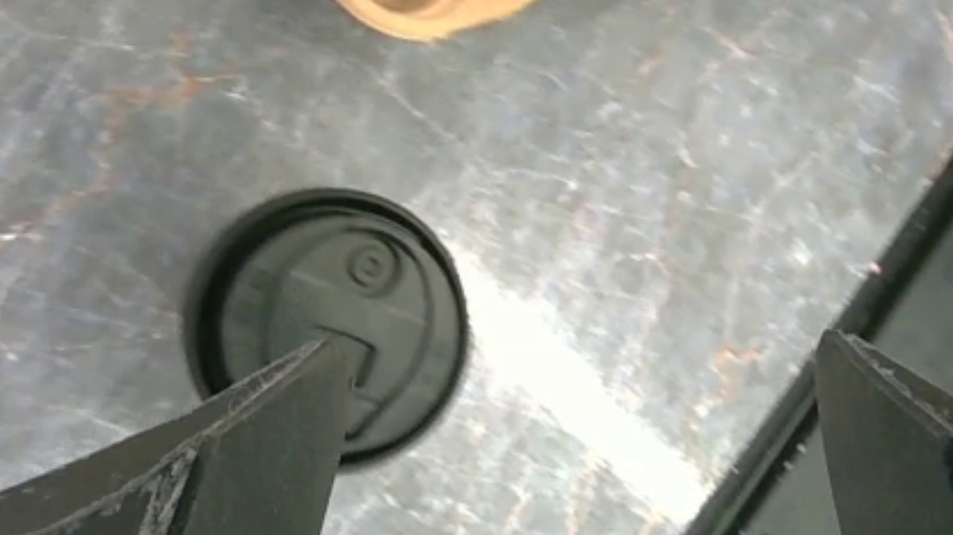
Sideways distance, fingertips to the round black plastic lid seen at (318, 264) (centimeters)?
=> Just about 7.9 cm left.
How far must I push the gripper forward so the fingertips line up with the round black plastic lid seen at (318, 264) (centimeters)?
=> Roughly 8.5 cm.
